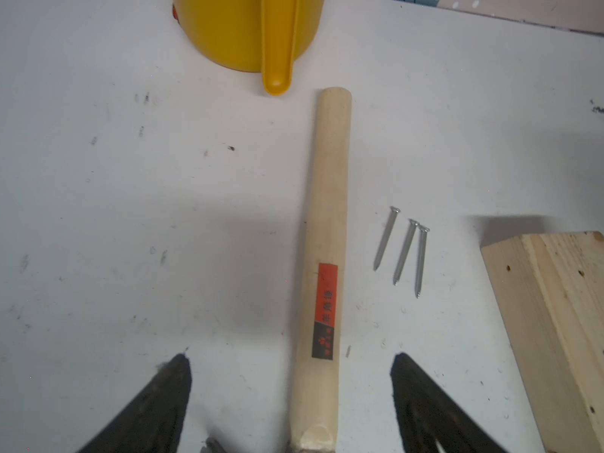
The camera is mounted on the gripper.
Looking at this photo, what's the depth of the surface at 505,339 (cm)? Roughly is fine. 22
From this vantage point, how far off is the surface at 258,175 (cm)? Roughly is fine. 23
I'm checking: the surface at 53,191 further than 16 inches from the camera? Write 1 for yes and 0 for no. 0
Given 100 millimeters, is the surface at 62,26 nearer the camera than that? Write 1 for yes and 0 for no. 0
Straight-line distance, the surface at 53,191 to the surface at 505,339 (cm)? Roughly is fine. 39
